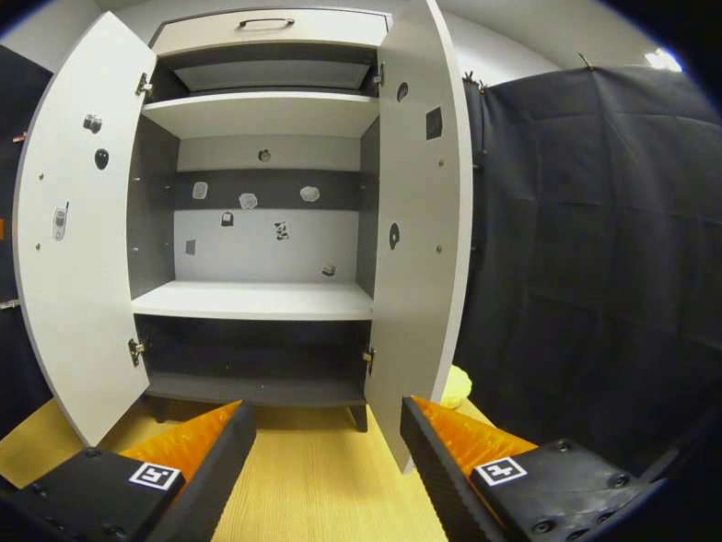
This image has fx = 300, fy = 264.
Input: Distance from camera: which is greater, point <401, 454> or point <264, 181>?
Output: Point <264, 181>
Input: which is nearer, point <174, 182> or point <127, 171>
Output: Point <127, 171>
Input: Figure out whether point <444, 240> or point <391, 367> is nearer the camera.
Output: Point <444, 240>
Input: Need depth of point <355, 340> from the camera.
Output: 25in
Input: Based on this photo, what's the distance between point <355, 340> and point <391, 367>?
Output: 10in
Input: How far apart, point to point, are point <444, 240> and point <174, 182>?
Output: 26in
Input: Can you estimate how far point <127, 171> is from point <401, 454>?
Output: 26in
